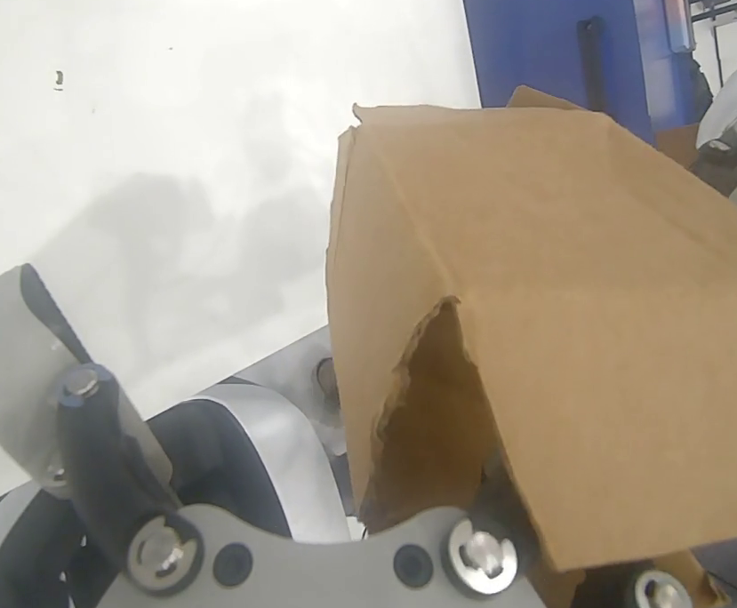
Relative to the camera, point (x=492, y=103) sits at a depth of 24 inches.
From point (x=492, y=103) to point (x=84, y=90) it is 21 inches.
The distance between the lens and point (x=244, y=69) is 12 inches.
